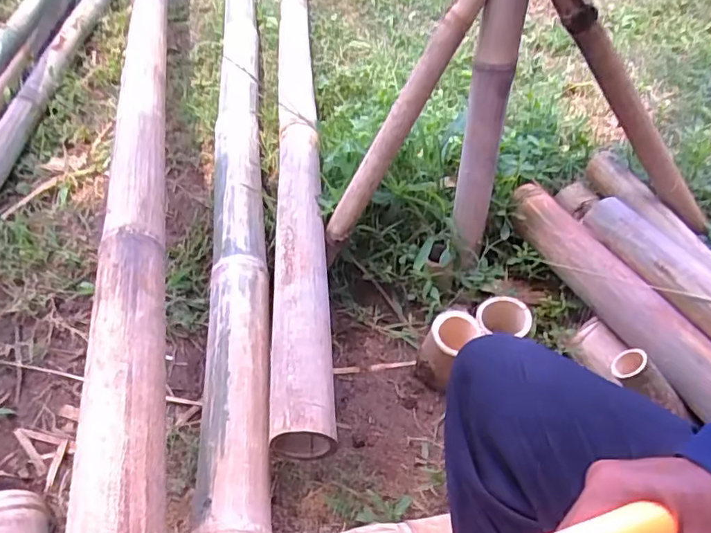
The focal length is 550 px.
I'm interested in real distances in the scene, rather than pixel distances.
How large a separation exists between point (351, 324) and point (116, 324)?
410mm

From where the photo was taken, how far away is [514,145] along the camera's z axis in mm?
976

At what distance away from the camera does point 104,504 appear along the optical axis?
443mm

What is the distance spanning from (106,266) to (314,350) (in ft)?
0.859

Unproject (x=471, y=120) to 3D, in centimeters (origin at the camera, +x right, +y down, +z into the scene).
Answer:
(16.6, -20.8, 80.3)

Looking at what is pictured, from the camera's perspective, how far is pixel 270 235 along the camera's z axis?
0.950 meters

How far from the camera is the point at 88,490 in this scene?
0.449 meters

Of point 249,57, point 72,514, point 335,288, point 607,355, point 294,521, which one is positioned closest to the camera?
point 72,514

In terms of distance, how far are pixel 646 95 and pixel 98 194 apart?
1208mm

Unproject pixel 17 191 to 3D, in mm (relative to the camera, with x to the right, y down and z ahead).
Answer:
(-630, -138, 1071)

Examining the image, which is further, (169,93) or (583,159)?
(169,93)

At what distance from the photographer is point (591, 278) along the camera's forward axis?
822mm

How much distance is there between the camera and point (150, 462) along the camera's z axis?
19.40 inches

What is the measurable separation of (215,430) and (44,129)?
2.972ft

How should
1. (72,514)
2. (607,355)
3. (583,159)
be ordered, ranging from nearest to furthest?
1. (72,514)
2. (607,355)
3. (583,159)

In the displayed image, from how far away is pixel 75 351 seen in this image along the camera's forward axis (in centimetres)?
84.2

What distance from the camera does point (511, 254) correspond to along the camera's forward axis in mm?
937

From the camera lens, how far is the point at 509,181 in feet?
3.003

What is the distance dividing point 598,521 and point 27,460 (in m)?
0.725

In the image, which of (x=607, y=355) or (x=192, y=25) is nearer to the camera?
(x=607, y=355)

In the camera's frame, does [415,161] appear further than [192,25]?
No

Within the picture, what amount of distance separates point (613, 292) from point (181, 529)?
667 millimetres

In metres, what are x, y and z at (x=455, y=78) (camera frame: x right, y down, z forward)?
(0.222, -0.414, 1.247)
